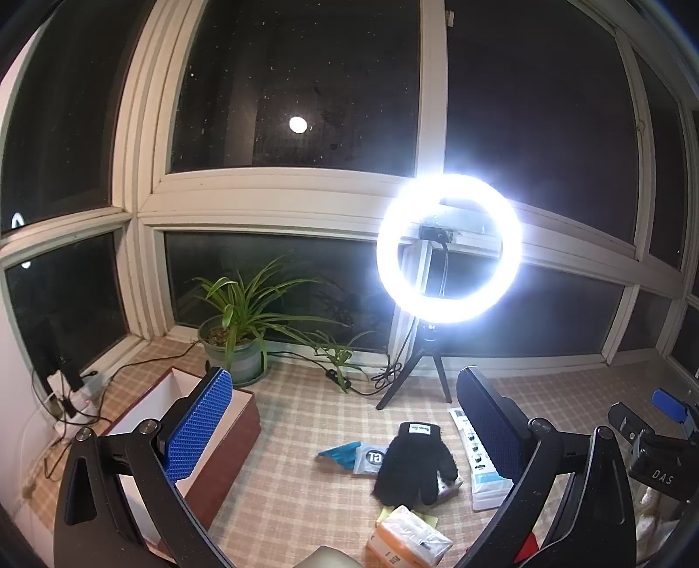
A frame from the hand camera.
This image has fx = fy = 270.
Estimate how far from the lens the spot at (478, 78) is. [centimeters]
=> I'd estimate 38.6 cm.
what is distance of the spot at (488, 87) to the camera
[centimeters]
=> Roughly 39.1 cm from the viewpoint.
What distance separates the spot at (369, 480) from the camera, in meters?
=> It's 0.354 m away.
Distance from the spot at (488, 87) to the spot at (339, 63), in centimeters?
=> They're about 32.3 cm apart.
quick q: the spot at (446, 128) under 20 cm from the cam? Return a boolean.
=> False
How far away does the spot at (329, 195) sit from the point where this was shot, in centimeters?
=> Close to 48.6 cm.
